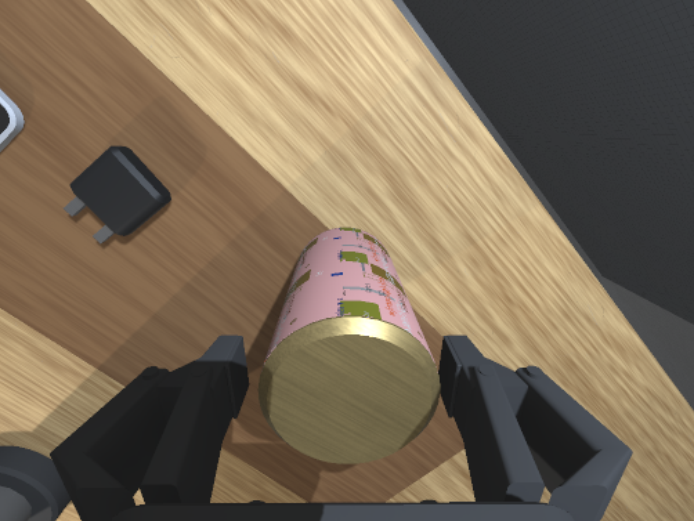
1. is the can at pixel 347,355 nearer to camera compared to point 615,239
yes
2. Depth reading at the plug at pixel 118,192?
19 centimeters
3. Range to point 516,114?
87 centimeters
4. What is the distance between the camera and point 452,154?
20 centimeters
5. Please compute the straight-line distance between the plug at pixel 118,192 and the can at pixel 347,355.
17 centimeters
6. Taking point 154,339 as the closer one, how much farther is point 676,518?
9 centimeters
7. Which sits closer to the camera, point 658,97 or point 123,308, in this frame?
point 123,308
